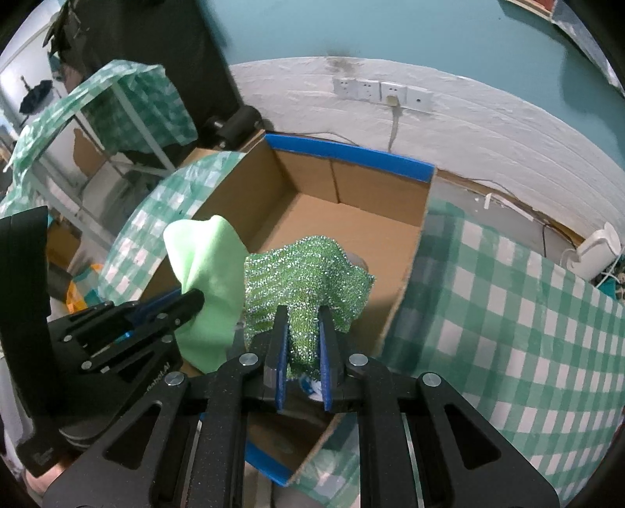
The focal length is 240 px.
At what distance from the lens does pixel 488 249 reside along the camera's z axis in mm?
253

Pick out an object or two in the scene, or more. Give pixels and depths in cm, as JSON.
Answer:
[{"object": "sparkly green scouring cloth", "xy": [308, 281], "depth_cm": 13.7}, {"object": "checked tablecloth", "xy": [507, 297], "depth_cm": 22.7}]

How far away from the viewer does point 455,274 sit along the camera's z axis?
9.82 inches

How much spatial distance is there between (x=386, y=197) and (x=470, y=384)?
0.838 ft

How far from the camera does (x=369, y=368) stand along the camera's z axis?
0.072 meters

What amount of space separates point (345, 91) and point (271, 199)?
0.633 m

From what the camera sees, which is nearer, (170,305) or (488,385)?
(170,305)

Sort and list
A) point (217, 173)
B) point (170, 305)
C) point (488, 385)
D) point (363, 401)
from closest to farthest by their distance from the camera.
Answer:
point (363, 401)
point (170, 305)
point (488, 385)
point (217, 173)

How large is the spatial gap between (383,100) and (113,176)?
1.990 metres

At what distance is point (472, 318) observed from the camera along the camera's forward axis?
0.228 metres

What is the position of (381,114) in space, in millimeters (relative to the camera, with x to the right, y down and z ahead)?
(282, -494, 718)

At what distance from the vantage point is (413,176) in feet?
0.758

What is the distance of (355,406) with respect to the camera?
0.209ft

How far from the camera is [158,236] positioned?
1.408ft

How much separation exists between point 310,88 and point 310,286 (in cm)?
90.4

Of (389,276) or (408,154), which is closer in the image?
(389,276)

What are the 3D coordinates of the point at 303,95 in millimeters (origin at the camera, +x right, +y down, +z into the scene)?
(7, -630, 807)

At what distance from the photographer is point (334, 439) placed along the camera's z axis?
0.658ft
